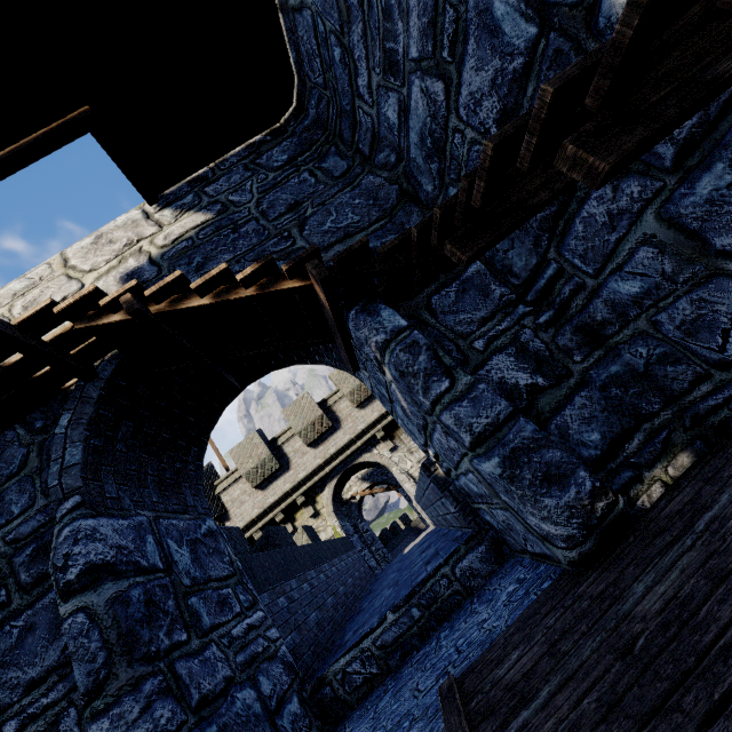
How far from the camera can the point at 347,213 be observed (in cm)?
425

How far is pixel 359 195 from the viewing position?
4.34 m

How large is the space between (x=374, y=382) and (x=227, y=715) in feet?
10.9

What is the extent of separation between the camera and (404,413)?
14.2ft

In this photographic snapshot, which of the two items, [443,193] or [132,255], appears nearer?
[443,193]

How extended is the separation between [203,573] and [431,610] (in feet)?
8.52

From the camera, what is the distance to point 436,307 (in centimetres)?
363

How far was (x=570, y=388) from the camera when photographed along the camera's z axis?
317cm

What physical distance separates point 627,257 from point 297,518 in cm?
1417

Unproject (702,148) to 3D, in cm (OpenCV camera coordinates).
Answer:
(174, -112, 189)

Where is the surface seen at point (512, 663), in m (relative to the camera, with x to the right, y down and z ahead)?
(0.94, 1.91, 2.35)

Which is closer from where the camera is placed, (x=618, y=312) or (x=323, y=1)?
(x=618, y=312)

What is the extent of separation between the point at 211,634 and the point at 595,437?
12.5ft

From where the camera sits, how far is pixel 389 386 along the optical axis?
4.01 m

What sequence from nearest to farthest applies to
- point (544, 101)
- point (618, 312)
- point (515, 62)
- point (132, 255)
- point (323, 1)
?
1. point (544, 101)
2. point (515, 62)
3. point (618, 312)
4. point (323, 1)
5. point (132, 255)

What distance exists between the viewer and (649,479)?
9.27 ft

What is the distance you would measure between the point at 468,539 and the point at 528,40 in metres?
4.69

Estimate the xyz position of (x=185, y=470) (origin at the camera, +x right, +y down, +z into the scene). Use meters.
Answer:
(-2.40, 1.40, 4.88)

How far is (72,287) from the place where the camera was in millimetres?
4254

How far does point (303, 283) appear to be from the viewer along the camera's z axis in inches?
119

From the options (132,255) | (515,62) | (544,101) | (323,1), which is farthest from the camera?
(132,255)

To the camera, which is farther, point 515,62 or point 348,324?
point 348,324

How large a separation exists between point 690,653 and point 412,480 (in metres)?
13.2
